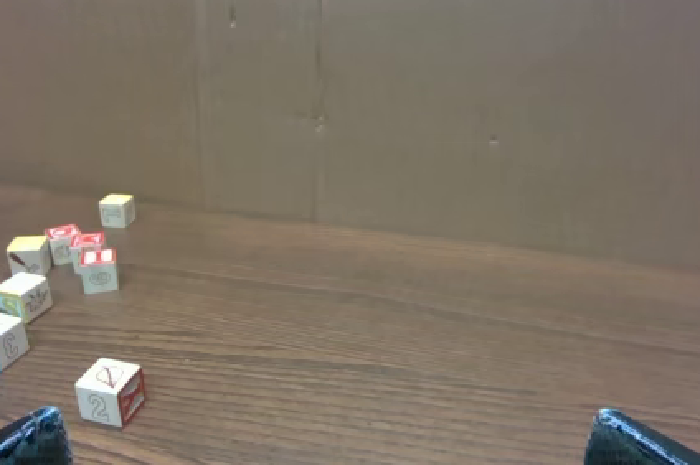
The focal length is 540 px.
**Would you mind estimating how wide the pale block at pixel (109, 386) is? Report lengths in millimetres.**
I'd put it at 44 mm.

